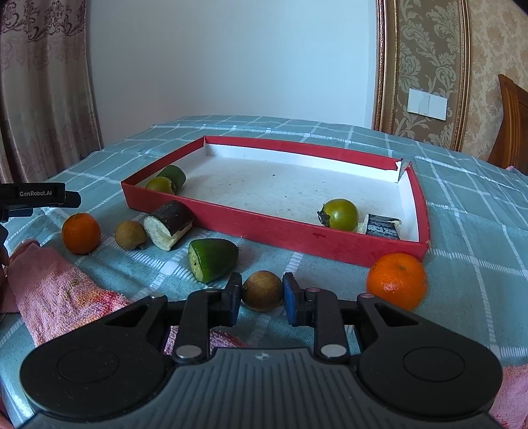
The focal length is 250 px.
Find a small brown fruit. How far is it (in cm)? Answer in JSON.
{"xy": [262, 291], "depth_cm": 12.4}
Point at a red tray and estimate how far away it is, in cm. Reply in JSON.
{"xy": [271, 228], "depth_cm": 19.7}
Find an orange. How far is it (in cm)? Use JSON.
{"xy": [398, 280], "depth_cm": 13.5}
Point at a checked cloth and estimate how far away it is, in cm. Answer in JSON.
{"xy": [462, 264], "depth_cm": 17.6}
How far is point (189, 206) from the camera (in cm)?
21.8
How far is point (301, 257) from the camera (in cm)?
20.1
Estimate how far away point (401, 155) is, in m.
0.421
